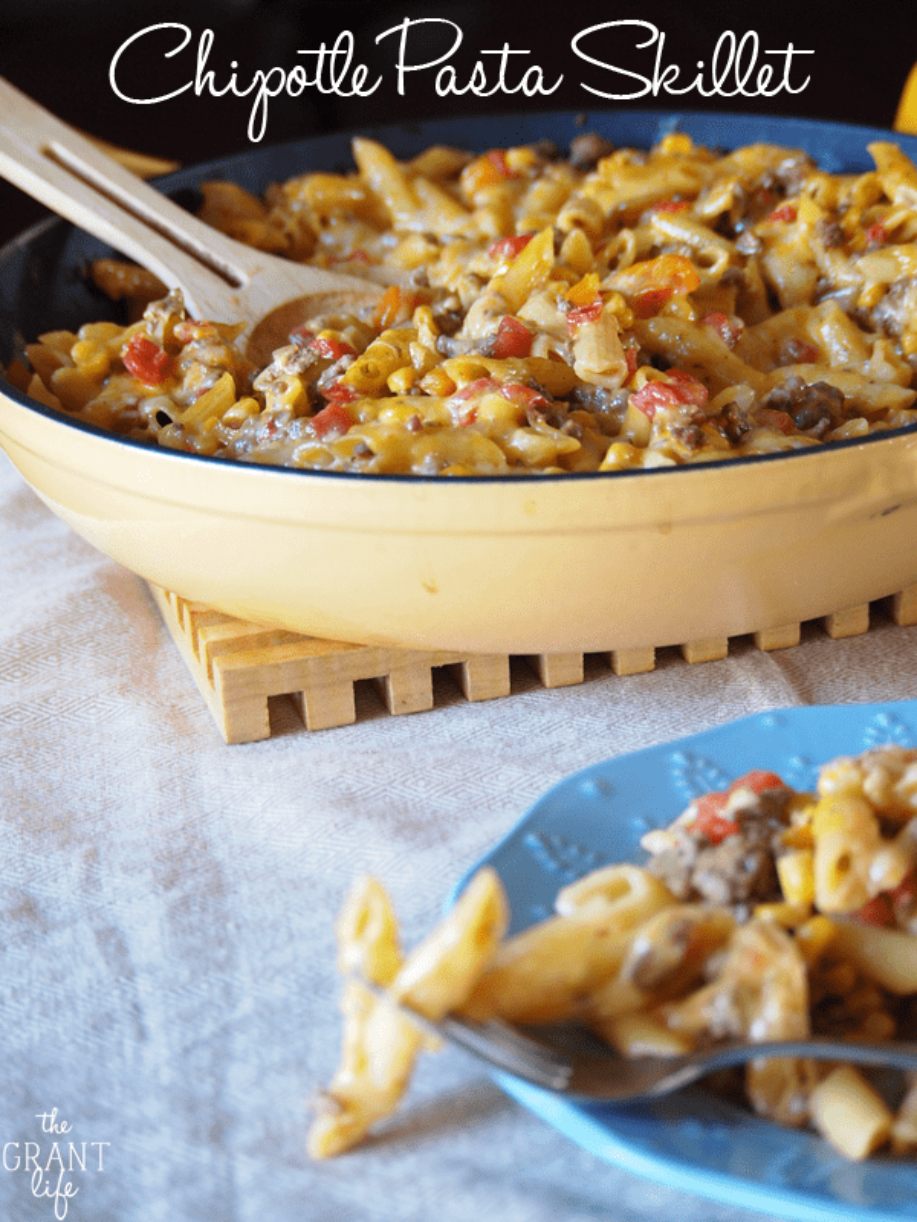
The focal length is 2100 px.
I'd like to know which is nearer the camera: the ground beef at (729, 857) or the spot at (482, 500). The ground beef at (729, 857)
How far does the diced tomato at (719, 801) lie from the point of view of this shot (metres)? 0.462 metres
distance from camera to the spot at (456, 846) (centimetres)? 51.8 centimetres
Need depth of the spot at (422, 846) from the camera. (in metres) 0.518 metres
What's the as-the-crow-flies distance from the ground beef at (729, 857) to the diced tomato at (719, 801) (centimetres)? 2.8 centimetres
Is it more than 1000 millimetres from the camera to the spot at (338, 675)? No
